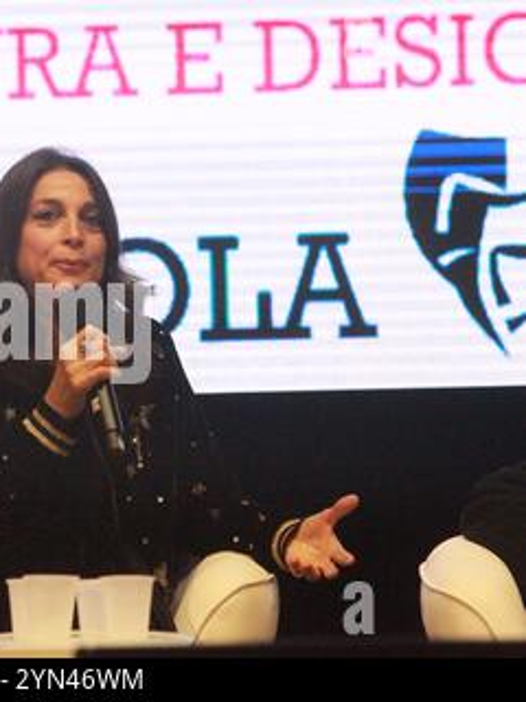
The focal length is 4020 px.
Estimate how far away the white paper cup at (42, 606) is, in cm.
689.5
